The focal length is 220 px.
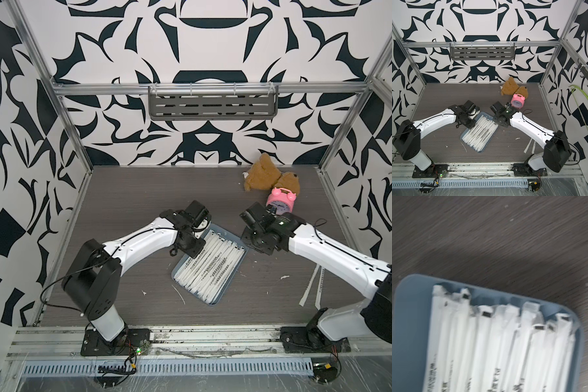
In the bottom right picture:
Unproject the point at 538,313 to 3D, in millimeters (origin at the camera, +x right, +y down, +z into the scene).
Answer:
(47, 18, 210)

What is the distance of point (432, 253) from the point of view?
286mm

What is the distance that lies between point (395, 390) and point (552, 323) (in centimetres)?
17.2

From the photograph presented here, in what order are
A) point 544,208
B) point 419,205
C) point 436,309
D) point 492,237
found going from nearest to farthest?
point 544,208 → point 492,237 → point 436,309 → point 419,205

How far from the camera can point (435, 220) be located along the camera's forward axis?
0.279 meters

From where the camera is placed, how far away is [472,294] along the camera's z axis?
9.81 inches

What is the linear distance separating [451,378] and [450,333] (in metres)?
0.048

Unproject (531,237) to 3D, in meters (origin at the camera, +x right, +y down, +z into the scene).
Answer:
(0.041, -0.053, 0.219)

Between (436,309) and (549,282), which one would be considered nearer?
(549,282)

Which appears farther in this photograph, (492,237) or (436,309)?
(436,309)

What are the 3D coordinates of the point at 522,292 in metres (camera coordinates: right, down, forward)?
(0.034, -0.002, 0.229)

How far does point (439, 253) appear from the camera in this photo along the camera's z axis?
28.0 centimetres

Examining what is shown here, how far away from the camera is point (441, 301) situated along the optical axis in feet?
0.861

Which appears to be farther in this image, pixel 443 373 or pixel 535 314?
pixel 443 373

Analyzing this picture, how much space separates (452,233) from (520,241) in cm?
8.1

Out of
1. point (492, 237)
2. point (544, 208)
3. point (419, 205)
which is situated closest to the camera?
point (544, 208)

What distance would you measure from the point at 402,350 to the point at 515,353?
112mm

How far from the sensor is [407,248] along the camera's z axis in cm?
30.4

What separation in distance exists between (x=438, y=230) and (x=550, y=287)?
14.2 centimetres

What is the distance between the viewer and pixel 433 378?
0.900 ft

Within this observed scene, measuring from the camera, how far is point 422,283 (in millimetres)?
254

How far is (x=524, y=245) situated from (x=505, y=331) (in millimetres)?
83

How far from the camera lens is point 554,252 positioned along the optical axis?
0.207 m
